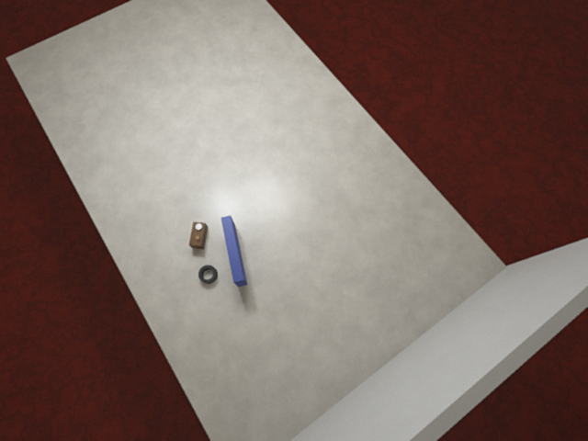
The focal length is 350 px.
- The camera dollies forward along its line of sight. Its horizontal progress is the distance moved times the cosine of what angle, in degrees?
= 71
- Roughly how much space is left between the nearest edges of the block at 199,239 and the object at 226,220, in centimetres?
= 5
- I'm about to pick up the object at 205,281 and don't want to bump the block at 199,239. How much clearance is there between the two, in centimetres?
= 5
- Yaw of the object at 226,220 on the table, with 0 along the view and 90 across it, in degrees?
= 15
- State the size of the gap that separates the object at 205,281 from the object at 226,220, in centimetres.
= 5
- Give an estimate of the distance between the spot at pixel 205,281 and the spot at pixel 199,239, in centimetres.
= 12
